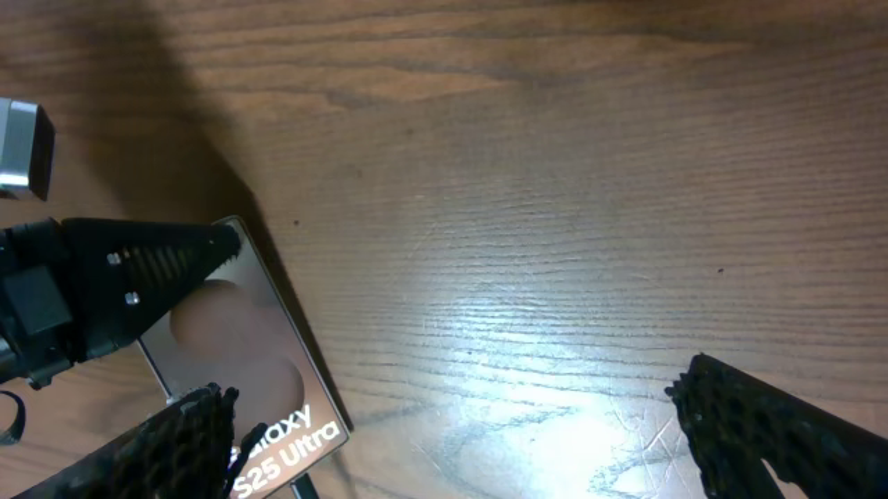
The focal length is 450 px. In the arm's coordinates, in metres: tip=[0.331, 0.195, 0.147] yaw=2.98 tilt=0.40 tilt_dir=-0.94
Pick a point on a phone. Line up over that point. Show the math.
Phone: pixel (224, 340)
Where the gripper would land: (526, 271)
Gap right in the image: about -0.173 m
Gap up in the image: about -0.049 m
Image right, in the arm's axes = (cos(yaw), sin(yaw)) = (cos(2.98), sin(2.98)) = (-0.987, 0.161)
Image up, in the arm's axes = (-sin(yaw), cos(yaw)) = (-0.161, -0.987)
Move = gap right * image right + gap up * image up = -0.173 * (-0.987, 0.161) + (-0.049) * (-0.161, -0.987) = (0.179, 0.021) m
New position = tip + move = (0.331, 0.195) + (0.179, 0.021) = (0.510, 0.216) m
Distance to move = sqrt(0.179^2 + 0.021^2) = 0.180 m
Lined up before moving (within 0.02 m)? 0.180 >= 0.02, so no
